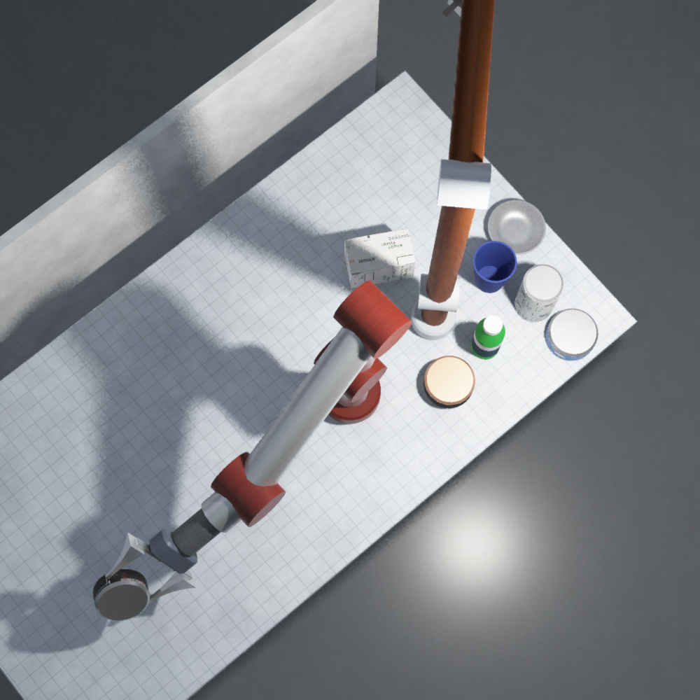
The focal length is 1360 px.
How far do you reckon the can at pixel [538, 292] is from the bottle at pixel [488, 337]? approx. 0.11 m
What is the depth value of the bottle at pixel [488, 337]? approx. 2.22 m
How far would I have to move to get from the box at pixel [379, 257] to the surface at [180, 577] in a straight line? approx. 0.62 m
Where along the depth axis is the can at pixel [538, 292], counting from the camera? approx. 2.22 m
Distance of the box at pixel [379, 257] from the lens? approx. 2.28 m
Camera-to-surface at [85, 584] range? approx. 2.22 m
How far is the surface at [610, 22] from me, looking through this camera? approx. 3.19 m
